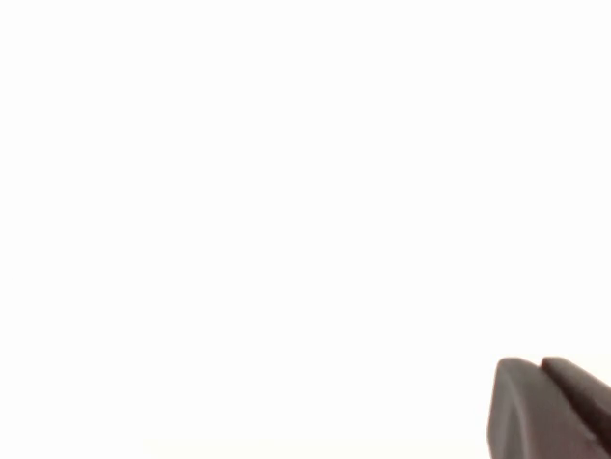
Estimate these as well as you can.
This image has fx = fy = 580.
z offset the spot at (601, 350) from the spot at (518, 379)	382mm.
the spot at (607, 444) to the spot at (601, 350) dist	453mm.
the spot at (607, 444) z-depth	86mm.
the spot at (605, 442) camera range	87mm.
the spot at (515, 415) range from camera	94mm.
the spot at (543, 426) depth (from camera)	90mm.
